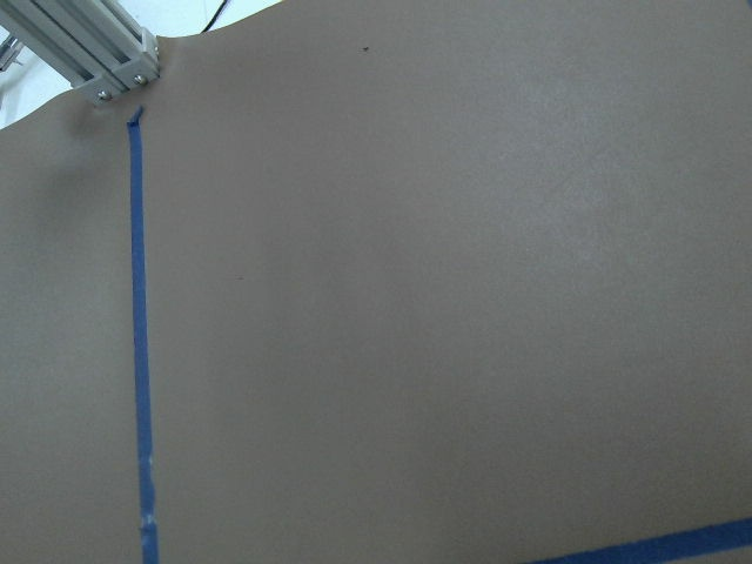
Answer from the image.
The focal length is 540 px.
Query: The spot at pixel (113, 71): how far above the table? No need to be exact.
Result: 3 centimeters
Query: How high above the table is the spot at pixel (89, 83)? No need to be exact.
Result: 3 centimeters
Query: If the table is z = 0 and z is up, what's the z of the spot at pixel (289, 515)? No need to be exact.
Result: 0 centimeters
